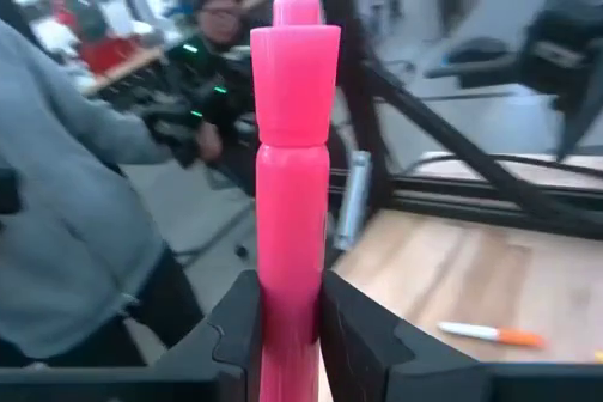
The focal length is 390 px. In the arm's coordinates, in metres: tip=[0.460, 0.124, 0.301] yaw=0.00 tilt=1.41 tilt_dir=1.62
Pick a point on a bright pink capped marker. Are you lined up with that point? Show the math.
Bright pink capped marker: pixel (291, 180)
Going straight down, the gripper lands at: (289, 283)
Error right in the image: about 0.009 m
Error up in the image: about -0.007 m (measured parallel to the ground, though from here the point appears above the landing spot)
Image right, in the arm's axes = (cos(yaw), sin(yaw)) = (cos(0.00), sin(0.00)) = (1.000, 0.000)
Image up, in the arm's axes = (-sin(yaw), cos(yaw)) = (0.000, 1.000)
Move = error right * image right + error up * image up = 0.009 * (1.000, 0.000) + (-0.007) * (0.000, 1.000) = (0.009, -0.007) m
New position = tip + move = (0.460, 0.124) + (0.009, -0.007) = (0.469, 0.117) m
Length of the move = sqrt(0.009^2 + (-0.007)^2) = 0.011 m
Lined up (within 0.02 m)? 0.011 < 0.02, so yes
